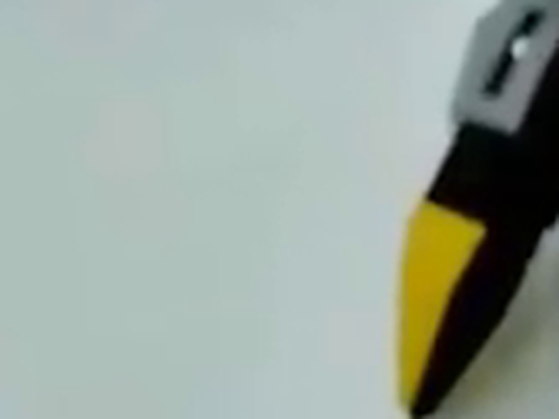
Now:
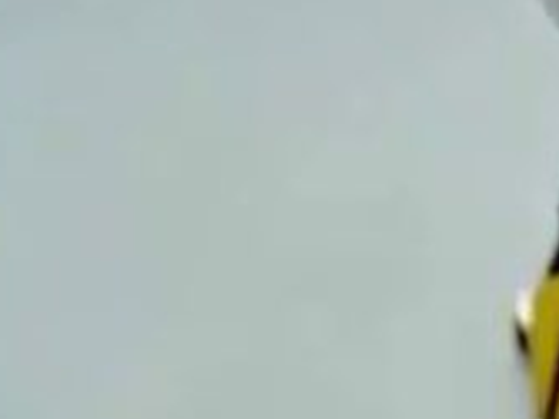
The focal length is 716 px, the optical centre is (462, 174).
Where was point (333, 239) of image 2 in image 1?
[75, 362]
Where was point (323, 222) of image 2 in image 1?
[61, 332]
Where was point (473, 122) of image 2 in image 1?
[281, 134]
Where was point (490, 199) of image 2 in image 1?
[307, 269]
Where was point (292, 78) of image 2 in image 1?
[46, 86]
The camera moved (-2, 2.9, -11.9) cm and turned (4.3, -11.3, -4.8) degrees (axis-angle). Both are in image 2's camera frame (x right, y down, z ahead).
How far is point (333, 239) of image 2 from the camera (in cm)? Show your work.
In image 1: (75, 362)
Lens distortion: too large to triangulate
Depth by eye ≈ 30.5 cm
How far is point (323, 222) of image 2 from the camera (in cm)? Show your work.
In image 1: (61, 332)
Lens distortion: too large to triangulate
Depth by eye ≈ 31.3 cm
